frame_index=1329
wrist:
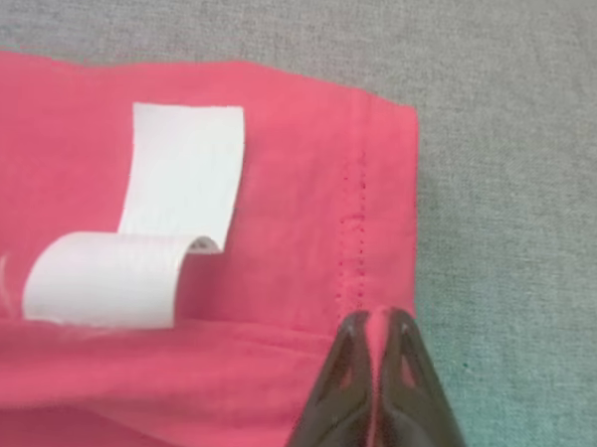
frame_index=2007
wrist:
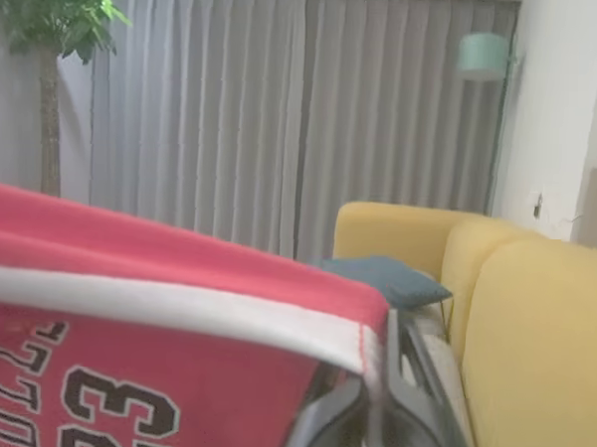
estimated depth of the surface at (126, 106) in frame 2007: 397.4 cm
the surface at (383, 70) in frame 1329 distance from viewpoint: 17.9 cm
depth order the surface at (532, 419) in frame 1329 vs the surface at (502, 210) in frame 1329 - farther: The surface at (502, 210) in frame 1329
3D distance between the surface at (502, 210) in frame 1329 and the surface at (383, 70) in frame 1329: 6.6 cm
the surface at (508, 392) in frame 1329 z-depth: 12.6 cm
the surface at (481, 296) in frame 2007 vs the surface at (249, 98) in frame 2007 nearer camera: The surface at (481, 296) in frame 2007
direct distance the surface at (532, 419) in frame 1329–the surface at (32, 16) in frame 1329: 20.5 cm
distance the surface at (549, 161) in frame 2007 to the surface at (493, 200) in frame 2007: 132.9 cm
